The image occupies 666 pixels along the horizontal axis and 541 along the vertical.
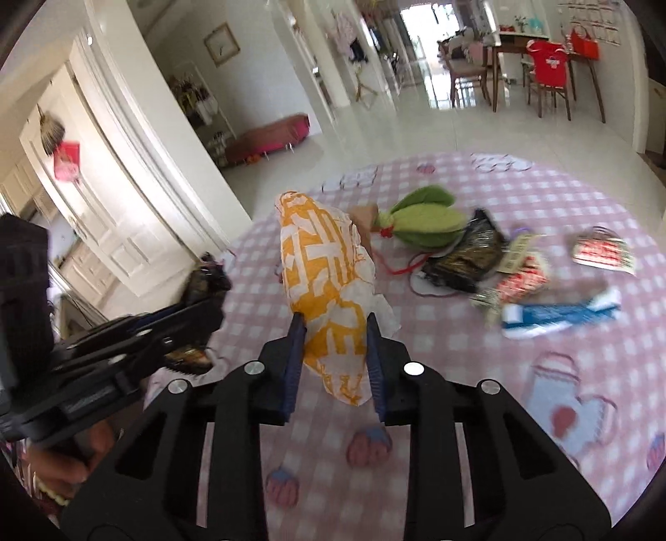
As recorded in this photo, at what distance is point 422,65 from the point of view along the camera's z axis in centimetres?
366.6

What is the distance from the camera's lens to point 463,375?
0.419ft

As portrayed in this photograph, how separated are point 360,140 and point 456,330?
238.3cm

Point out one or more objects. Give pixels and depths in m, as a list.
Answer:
- orange-and-white bag (329, 286): 0.114 m

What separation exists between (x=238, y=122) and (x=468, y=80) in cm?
292.0

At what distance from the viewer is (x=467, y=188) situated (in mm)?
234

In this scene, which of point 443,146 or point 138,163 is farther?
point 443,146

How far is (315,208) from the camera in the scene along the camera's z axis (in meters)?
0.132

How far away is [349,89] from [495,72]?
7.848 ft

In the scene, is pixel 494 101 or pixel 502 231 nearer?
pixel 502 231

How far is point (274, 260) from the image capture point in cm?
26.1

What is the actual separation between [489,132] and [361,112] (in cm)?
179.1

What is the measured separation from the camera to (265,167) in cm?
268.0

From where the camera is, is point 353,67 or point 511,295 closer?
point 511,295

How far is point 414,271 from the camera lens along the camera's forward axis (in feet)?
0.628

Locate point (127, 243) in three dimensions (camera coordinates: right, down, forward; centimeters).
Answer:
(-150.5, -10.1, 141.2)

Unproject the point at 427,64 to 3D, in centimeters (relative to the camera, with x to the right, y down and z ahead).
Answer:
(176.1, -367.0, 364.3)

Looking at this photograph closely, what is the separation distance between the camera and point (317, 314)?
0.109 metres
